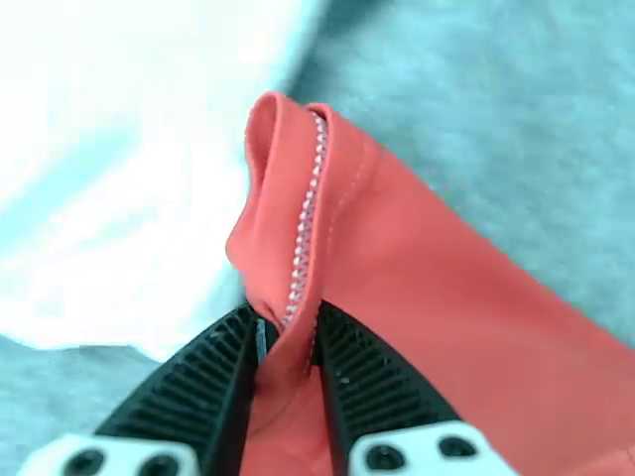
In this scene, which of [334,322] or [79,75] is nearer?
[334,322]

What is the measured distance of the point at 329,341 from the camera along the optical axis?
0.11m

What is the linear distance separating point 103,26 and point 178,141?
4.2cm

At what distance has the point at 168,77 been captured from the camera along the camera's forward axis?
5.85 inches

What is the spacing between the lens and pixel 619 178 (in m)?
0.17

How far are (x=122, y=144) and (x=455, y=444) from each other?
0.430ft

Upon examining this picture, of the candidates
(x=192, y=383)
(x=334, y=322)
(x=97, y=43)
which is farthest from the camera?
(x=97, y=43)

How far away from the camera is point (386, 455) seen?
0.07m

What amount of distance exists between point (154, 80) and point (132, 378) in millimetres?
100

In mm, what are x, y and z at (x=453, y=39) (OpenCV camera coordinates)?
(51, -66, 156)

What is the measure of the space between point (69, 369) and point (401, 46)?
156 millimetres

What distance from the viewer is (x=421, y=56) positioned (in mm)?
155

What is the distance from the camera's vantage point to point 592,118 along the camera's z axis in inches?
6.52

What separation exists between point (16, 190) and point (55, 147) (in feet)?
0.07

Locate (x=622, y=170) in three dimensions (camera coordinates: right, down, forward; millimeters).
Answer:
(118, -23, 169)

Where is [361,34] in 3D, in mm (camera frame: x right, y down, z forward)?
(19, -67, 152)

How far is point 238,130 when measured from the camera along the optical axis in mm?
150

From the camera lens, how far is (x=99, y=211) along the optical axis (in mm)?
152

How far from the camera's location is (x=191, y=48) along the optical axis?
0.15 m

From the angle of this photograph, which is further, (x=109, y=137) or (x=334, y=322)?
(x=109, y=137)

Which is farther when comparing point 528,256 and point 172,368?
point 528,256

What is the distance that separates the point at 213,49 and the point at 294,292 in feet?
0.28

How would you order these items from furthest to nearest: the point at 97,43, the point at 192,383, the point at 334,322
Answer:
the point at 97,43
the point at 334,322
the point at 192,383
